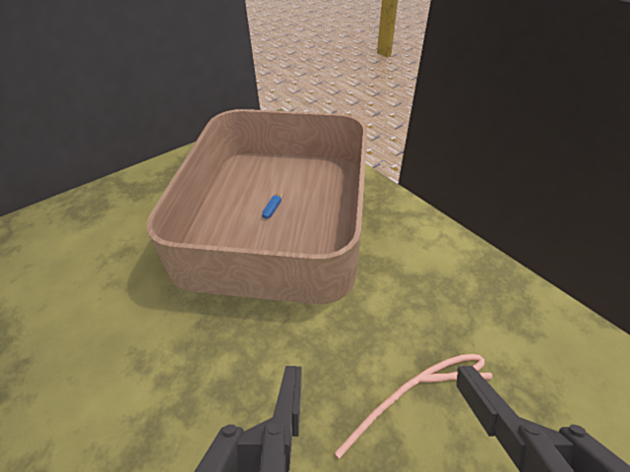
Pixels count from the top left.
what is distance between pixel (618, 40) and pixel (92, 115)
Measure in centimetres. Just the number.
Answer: 69.5
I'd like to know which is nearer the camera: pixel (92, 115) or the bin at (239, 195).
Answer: bin at (239, 195)
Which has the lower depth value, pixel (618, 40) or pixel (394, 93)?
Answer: pixel (618, 40)
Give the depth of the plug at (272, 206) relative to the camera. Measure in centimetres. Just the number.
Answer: 39.7
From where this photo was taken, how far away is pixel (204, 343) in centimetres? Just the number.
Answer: 30.0
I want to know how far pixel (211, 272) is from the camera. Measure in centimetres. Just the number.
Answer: 31.0
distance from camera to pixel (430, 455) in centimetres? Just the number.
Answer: 24.2
